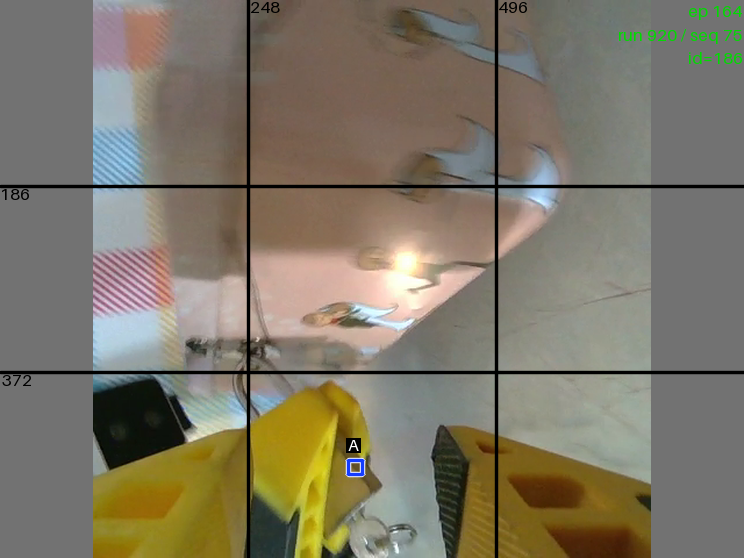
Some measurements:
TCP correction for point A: 0 inches right; 2 inches down.
